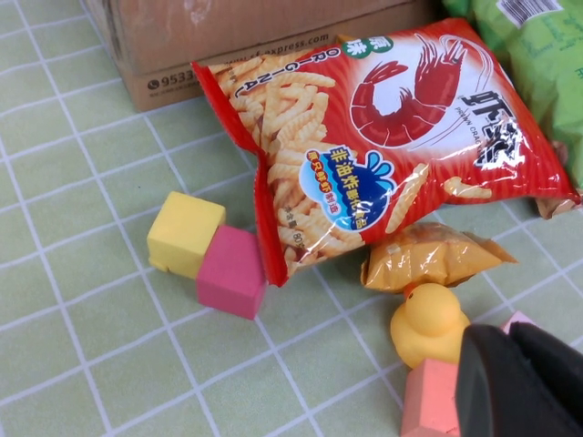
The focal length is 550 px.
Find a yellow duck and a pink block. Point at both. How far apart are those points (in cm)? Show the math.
Yellow duck: at (430, 322), depth ≈ 31.1 cm
Pink block: at (231, 282), depth ≈ 30.7 cm
Gap across the image ≈ 11.4 cm
Depth gap = 31.1 − 30.7 = 0.4 cm
Straight-line distance = √(gap across the image² + depth gap²) = √(11.4² + 0.4²) = 11.4 cm
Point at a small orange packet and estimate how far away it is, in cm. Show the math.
Position in the image: (428, 252)
Edge pixels: (364, 262), (500, 246)
Apparent span = √((500 − 364)² + (262 − 246)²) = 137 px
Physical span ≈ 8.3 cm
Distance from the camera = focal length × physical span / apparent span = 550 × 8.3 / 137 = 33.3 cm
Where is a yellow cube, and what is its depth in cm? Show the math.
Position in the image: (187, 222)
Edge pixels: (163, 271), (201, 199)
Apparent span = √((201 − 163)² + (271 − 199)²) = 81 px
Physical span ≈ 5.2 cm
Distance from the camera = focal length × physical span / apparent span = 550 × 5.2 / 81 = 35.3 cm
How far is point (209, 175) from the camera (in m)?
0.390
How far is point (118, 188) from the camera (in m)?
0.378
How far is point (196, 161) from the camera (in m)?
0.396
